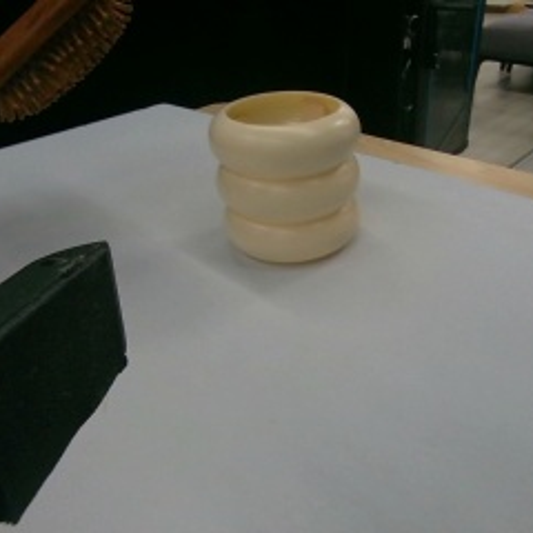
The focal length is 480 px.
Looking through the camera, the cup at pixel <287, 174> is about 30.4 cm away.
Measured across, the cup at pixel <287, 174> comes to 9.6 cm.
